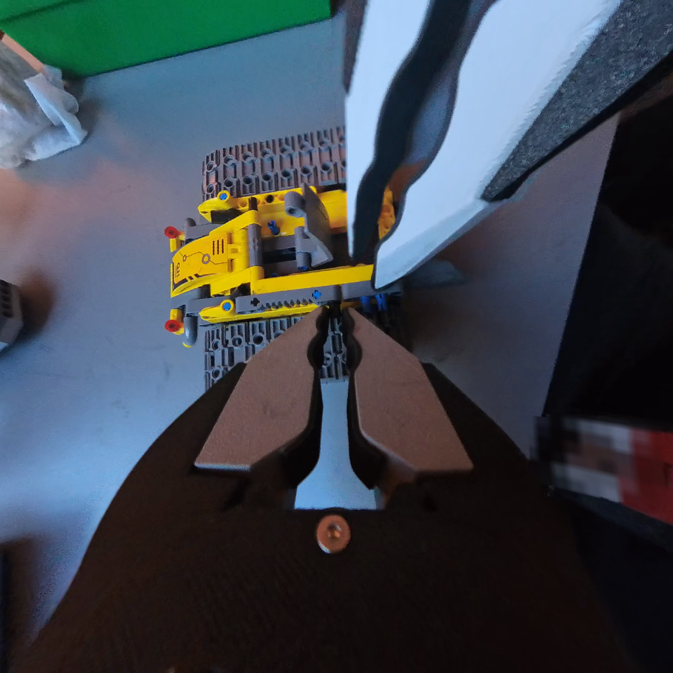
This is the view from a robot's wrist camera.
real distance the spot at (528, 114) to the crumpled white plastic bag seen at (40, 120) = 38 centimeters
the green box seen at (164, 33) vs the yellow toy brick bulldozer seen at (233, 255) depth delta = 9 centimeters
point-to-point distance the spot at (653, 395)–the green box seen at (164, 33) = 50 centimeters
the table seen at (109, 382) rearward offset from the spot at (419, 33) = 14 centimeters
the spot at (637, 378) z distance from camera = 24 centimeters
depth at the crumpled white plastic bag seen at (40, 120) = 25 centimeters
